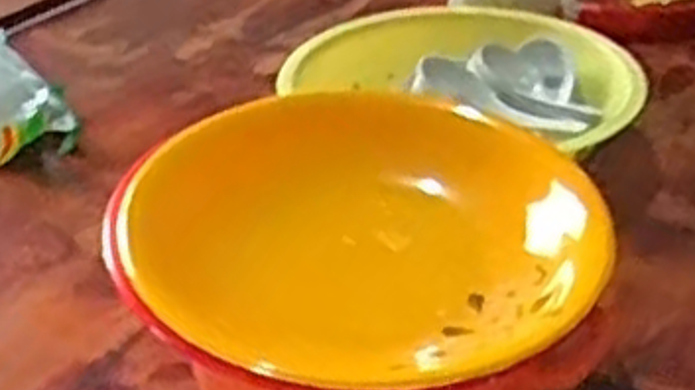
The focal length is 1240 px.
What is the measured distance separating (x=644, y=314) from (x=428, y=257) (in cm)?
16.1

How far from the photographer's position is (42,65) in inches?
41.13

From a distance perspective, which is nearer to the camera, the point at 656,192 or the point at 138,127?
the point at 656,192

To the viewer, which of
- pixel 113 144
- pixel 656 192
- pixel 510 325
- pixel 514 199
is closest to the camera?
pixel 510 325

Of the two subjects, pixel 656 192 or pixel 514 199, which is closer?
pixel 514 199

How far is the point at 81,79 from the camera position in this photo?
1.042m

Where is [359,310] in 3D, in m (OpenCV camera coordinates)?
(0.006, 0.058, 0.621)

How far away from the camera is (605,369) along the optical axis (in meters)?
0.697

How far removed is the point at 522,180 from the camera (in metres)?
0.674

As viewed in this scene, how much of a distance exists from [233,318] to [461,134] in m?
0.179

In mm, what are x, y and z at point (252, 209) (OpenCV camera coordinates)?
(-49, 8, 636)

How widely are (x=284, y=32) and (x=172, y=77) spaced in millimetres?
138

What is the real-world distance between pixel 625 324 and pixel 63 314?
334mm

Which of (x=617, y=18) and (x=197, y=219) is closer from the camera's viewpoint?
(x=197, y=219)

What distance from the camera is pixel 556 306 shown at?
0.593 meters

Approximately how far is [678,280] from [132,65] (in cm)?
50.2

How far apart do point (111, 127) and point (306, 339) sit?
1.528ft

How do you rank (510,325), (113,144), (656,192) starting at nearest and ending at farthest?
(510,325) < (656,192) < (113,144)

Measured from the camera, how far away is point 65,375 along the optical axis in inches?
27.66

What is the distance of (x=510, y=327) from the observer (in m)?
0.600

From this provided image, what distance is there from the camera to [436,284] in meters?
0.638

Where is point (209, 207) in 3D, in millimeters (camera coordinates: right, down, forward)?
(-70, 7, 627)

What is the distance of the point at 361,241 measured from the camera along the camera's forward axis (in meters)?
0.658
